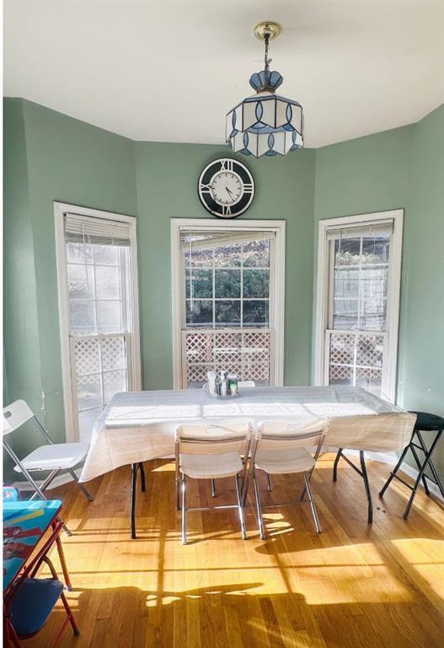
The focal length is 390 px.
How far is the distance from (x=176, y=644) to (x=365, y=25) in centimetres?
368

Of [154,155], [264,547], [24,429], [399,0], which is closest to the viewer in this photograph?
[399,0]

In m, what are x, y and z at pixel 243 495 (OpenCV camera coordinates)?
(0.16, 1.34, 3.05)

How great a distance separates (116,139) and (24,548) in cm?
351

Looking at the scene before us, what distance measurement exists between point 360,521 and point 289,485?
70 centimetres

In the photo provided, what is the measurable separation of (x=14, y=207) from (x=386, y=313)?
360cm

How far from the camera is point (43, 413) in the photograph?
345cm

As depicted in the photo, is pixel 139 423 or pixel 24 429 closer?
pixel 139 423

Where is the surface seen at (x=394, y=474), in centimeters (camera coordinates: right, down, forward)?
(146, 127, 329)

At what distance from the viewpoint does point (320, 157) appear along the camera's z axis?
4199 mm

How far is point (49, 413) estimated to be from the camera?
3.49 metres

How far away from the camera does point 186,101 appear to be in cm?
328

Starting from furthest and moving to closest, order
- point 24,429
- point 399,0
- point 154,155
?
point 154,155 > point 24,429 > point 399,0

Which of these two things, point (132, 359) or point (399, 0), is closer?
point (399, 0)

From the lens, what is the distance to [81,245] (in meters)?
3.68

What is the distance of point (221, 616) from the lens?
2.19 meters

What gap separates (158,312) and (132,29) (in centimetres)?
249

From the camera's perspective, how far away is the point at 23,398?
11.2 ft

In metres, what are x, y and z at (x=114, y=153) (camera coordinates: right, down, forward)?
(-1.06, -1.66, 3.82)

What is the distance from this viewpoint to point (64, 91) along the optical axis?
3.08 metres

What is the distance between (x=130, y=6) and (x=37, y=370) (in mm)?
2726

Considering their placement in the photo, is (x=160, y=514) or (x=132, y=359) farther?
(x=132, y=359)

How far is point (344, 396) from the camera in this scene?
3248 mm
